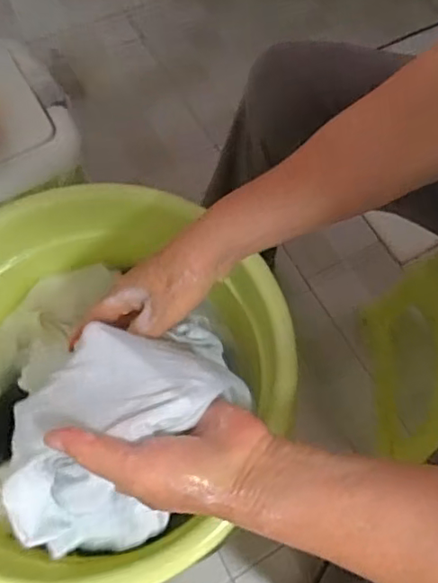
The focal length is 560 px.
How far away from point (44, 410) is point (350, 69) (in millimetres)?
357

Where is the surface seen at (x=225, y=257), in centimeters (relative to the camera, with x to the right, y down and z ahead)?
(0.6, -2.7, 41.3)

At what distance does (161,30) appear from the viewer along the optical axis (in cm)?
109.0

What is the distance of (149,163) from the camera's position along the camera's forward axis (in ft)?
3.169

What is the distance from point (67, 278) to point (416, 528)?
0.452 m

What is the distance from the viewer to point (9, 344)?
62.8 centimetres

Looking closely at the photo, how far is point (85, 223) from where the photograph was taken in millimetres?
588

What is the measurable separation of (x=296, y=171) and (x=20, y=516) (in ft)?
0.979

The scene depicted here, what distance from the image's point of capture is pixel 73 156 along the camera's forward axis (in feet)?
1.919

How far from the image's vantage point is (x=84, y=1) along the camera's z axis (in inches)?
41.63

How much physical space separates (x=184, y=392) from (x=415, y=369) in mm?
529

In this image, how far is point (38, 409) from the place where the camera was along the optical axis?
364mm

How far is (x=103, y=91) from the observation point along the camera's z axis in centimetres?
107.3

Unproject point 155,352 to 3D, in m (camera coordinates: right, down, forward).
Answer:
(-0.039, 0.036, 0.361)

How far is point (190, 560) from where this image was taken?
0.439 metres

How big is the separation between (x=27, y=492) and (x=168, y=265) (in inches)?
6.91

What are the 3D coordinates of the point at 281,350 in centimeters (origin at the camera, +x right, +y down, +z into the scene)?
(5.7, 5.0, 49.4)
